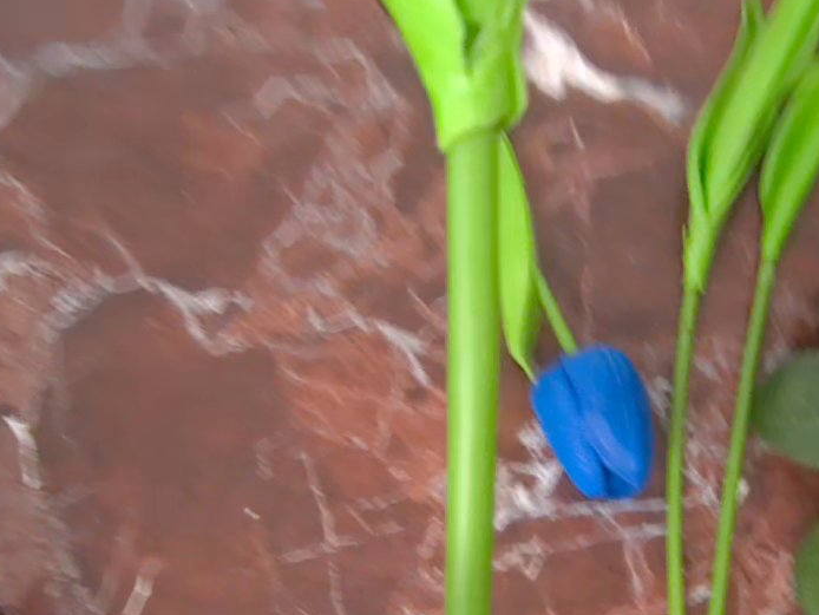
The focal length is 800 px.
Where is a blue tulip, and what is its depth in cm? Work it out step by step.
Location: (594, 420)
Edge pixels: (547, 443), (650, 404)
Span in pixels = √((650 - 547)² + (443 - 404)²) = 110 px
Physical span ≈ 3.4 cm
Depth = focal length · physical span / span in pixels = 800 · 3.4 / 110 = 24.7 cm
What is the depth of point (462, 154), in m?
0.072
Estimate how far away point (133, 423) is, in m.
0.299
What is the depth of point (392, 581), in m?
0.271
